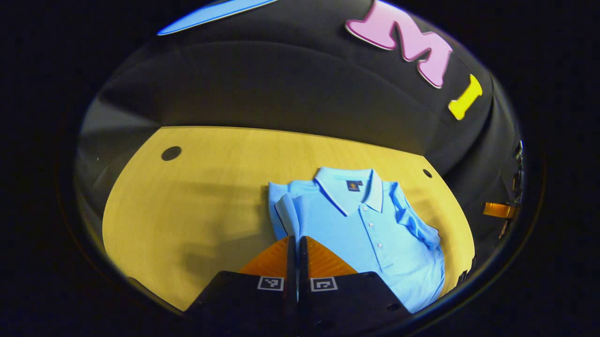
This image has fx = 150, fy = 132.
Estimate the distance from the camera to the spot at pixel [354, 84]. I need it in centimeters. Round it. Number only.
26
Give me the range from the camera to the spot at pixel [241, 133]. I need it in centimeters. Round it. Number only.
37
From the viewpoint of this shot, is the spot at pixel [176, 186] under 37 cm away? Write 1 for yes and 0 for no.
1
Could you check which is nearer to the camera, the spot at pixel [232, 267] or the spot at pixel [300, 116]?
spot at pixel [232, 267]
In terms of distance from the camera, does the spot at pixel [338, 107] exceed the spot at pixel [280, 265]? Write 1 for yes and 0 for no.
1
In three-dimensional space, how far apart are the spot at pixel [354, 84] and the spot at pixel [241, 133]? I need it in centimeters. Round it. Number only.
31
